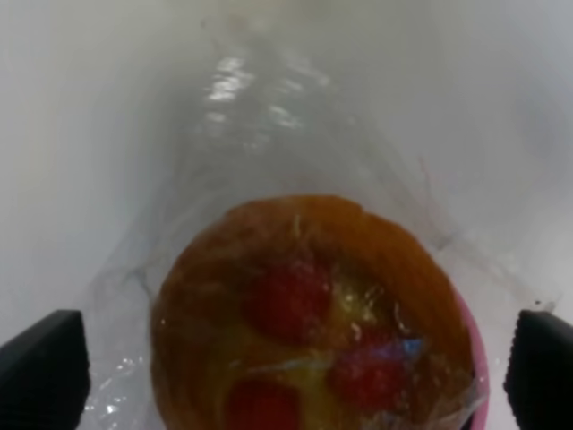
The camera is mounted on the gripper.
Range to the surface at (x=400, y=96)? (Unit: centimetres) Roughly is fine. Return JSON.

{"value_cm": 21}

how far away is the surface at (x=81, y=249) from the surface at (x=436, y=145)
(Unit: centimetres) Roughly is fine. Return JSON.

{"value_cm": 14}

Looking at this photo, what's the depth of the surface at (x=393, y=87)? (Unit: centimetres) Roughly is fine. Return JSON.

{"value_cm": 21}

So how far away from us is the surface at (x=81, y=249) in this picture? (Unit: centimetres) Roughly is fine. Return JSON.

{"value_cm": 20}

